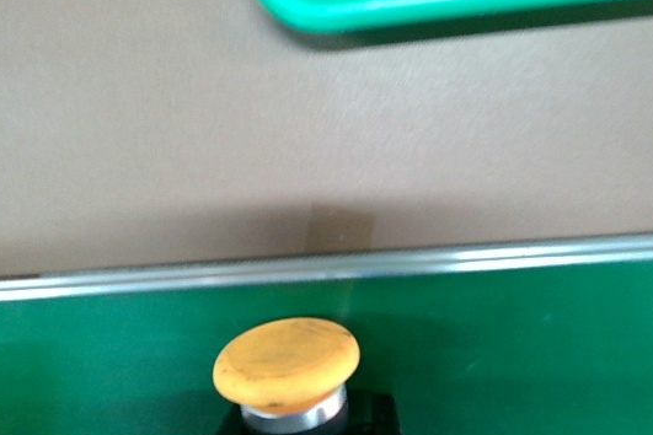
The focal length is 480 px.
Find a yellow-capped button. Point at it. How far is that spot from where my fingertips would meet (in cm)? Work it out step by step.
Where the fingertips would meet: at (318, 422), depth ~ 16.4 cm
Yellow-capped button: at (282, 366), depth ~ 13.0 cm
Forward = object depth - fingertip depth = 13.0 - 16.4 = -3.4 cm
Right of the fingertips ~ -0.8 cm
Down from the fingertips ~ -2.8 cm
Distance = sqrt(forward**2 + right**2 + down**2) = sqrt((-3.4)**2 + (-0.8)**2 + (-2.8)**2) = 4.5 cm
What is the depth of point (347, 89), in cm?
20.4
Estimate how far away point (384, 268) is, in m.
0.15
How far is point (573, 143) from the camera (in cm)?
20.4
